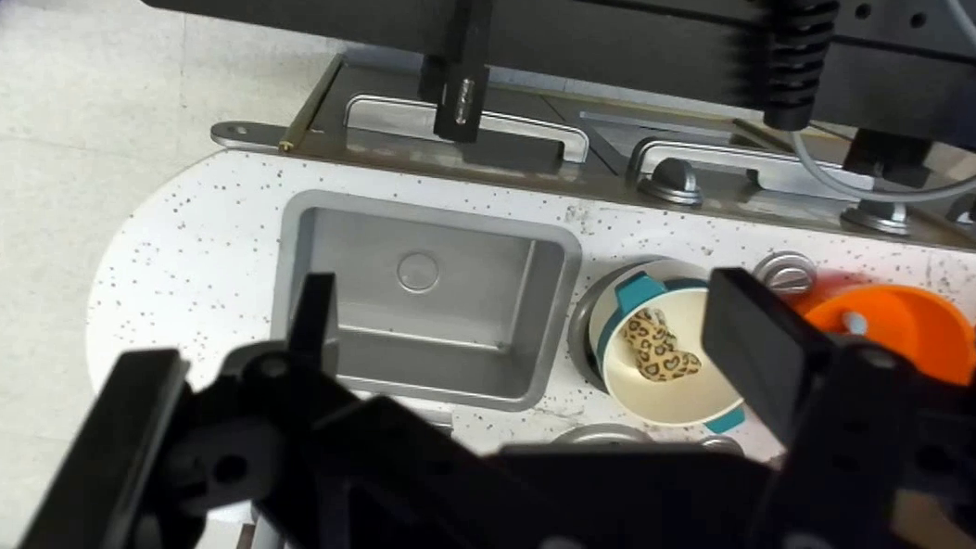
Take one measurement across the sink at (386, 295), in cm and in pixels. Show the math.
Actual span ~ 26.3 cm
Edges: (275, 278), (564, 324)
Apparent span = sqrt((564 - 275)**2 + (324 - 278)**2) = 293 px
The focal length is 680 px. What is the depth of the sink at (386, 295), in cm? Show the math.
Distance from the camera = focal length * actual span / apparent span = 680 * 26.3 / 293 = 61.0 cm
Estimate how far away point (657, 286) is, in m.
0.551
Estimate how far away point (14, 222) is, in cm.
129.0
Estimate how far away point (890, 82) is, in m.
0.350
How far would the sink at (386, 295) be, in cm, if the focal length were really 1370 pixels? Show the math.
Distance from the camera = focal length * actual span / apparent span = 1370 * 26.3 / 293 = 123.0 cm
